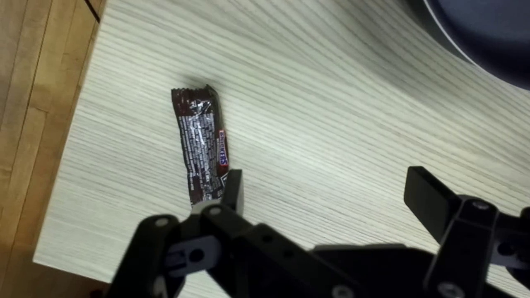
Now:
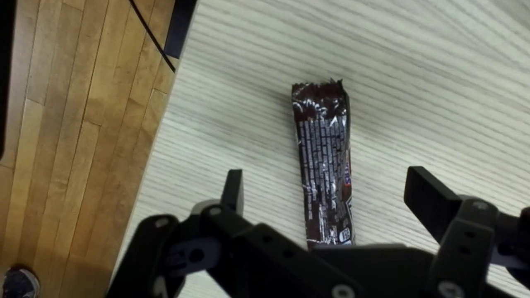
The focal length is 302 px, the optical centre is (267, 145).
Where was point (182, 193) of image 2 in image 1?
[96, 171]
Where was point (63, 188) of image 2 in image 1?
[7, 175]
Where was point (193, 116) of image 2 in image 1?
[102, 110]
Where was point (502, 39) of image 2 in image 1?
[331, 62]
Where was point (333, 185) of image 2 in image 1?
[205, 164]
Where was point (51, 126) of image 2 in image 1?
out of view
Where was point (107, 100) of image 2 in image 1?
[55, 87]
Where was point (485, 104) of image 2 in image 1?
[324, 107]
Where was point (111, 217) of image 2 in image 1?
hidden
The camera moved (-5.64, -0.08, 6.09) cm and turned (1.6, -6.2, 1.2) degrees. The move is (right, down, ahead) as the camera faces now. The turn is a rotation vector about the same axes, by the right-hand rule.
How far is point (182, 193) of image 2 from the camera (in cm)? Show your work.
Same point in image 1: (96, 171)
Lens distortion: small
Corrected for the turn = (96, 171) rotated by (-1.6, 6.2, -1.2) degrees = (137, 181)
Parallax in x = 137 − 182 = -45 px
Pixels from centre = 137 − 267 = -130 px
Depth = (focal length × move right − pixels from centre × move ahead) / parallax = (302 × (-5.64) − (-130) × 6.09) / (-45) = (-1703.28 − (-791.7)) / (-45) = -911.58 / (-45) = 20.3 cm
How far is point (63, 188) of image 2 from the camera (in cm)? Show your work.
Same point in image 1: (7, 175)
Lens distortion: small
Corrected for the turn = (7, 175) rotated by (-1.6, 6.2, -1.2) degrees = (59, 185)
Parallax in x = 59 − 63 = -4 px, too small to triangulate
Estimated depth ≈ 103.8 cm
